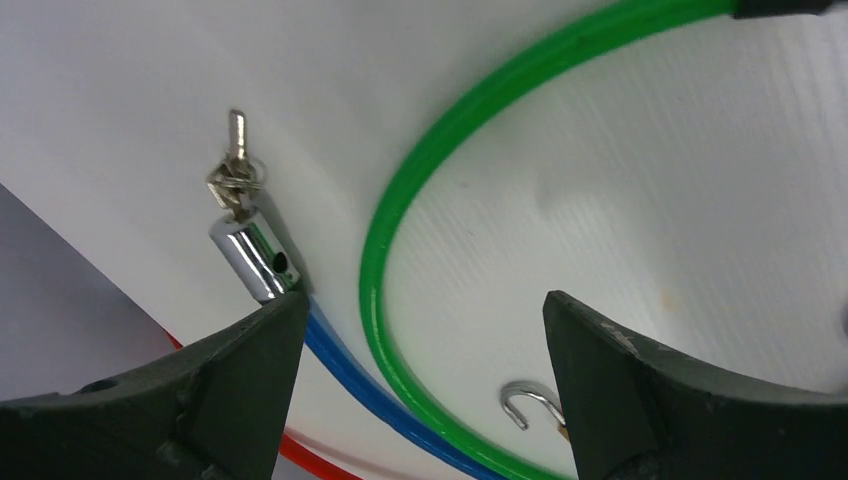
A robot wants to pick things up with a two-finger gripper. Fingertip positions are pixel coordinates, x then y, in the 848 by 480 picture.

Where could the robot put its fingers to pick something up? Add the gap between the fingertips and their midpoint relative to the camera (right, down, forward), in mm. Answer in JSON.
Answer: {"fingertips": [[220, 259], [305, 214]], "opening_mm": 65, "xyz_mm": [-84, -1, 213]}

